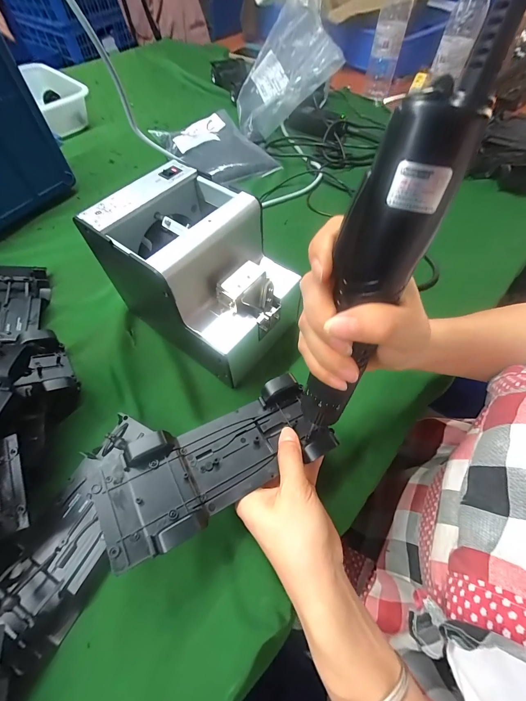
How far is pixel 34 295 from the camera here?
392 millimetres

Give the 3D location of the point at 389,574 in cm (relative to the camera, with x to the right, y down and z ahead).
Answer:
(13.7, 24.3, 32.1)

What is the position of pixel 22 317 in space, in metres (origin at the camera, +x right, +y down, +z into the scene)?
(-0.293, -0.040, 0.361)

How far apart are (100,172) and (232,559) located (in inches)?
27.01

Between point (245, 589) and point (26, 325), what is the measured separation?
37.2 cm

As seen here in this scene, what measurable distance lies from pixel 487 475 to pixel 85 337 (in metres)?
0.429

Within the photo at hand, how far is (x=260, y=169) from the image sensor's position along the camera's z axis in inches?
21.43

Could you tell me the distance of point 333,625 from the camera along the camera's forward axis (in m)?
0.190

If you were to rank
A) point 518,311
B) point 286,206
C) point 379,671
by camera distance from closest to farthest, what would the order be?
point 379,671, point 518,311, point 286,206

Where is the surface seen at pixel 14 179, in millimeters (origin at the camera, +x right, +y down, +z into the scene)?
(-378, -260, 451)

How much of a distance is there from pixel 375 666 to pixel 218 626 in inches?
4.64

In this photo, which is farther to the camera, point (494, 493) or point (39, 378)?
point (39, 378)

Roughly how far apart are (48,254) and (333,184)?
1.585ft

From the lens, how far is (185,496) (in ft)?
0.734

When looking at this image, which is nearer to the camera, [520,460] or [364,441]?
[520,460]

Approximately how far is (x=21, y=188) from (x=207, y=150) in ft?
1.016

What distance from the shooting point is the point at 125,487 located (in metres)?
0.218

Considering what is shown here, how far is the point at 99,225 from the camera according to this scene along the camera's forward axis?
26.1 centimetres

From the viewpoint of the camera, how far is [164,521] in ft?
0.689

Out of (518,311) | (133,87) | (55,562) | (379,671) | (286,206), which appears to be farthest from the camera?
(133,87)

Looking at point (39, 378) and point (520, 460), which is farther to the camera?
point (39, 378)

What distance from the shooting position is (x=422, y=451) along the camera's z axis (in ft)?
1.331

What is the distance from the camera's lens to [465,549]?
0.604ft
